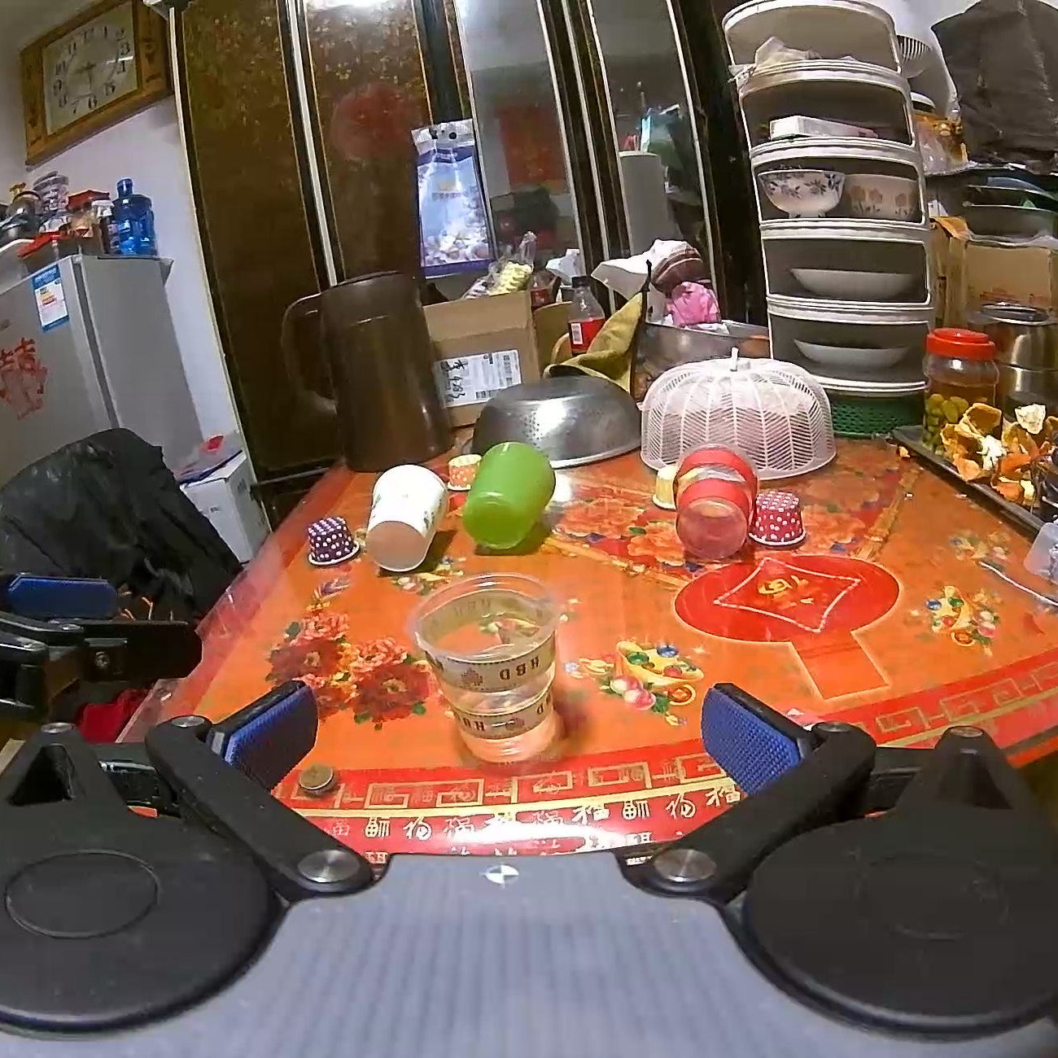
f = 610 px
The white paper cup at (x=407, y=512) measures six centimetres across.
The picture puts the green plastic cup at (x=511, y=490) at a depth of fifty-one centimetres.
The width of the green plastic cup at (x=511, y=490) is six centimetres.
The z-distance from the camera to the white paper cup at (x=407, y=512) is fifty centimetres.
